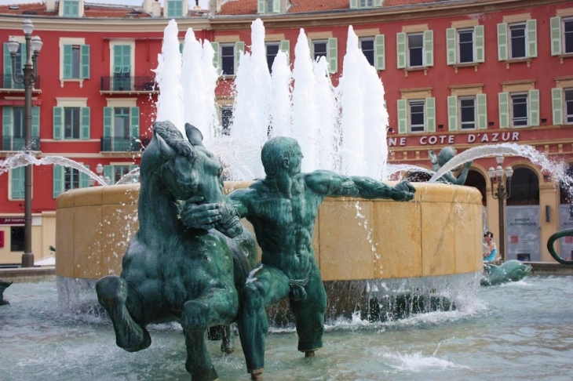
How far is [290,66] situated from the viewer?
1432 inches

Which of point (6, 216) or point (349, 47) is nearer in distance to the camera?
point (349, 47)

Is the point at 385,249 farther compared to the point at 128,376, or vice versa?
the point at 385,249

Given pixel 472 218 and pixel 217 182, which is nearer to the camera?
pixel 217 182

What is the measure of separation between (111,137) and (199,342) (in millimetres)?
34433

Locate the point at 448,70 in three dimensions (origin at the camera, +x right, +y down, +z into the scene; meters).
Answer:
(8.04, -5.94, 35.16)

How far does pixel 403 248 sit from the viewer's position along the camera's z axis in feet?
23.3

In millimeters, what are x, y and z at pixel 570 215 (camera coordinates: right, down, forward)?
(12657, 1138, 31609)

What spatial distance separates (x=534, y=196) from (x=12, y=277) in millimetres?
25212

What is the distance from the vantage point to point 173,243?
12.6 feet

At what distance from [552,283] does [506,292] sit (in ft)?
7.30

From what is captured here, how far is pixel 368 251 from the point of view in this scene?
22.7 ft

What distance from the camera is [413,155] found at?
34562 millimetres

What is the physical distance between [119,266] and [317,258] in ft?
6.63

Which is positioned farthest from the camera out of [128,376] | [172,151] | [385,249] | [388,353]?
[385,249]

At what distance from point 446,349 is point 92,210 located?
3925 mm

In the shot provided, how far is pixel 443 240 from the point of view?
749 cm

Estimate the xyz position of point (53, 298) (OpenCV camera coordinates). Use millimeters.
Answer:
(-3464, 1606, 10547)

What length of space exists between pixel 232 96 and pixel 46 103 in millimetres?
9978

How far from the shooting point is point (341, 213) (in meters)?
6.88

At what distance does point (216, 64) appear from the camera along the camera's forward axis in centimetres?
3706

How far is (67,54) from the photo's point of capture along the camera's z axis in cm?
3744

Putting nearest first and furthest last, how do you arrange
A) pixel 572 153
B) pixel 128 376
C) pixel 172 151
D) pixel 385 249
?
pixel 172 151, pixel 128 376, pixel 385 249, pixel 572 153
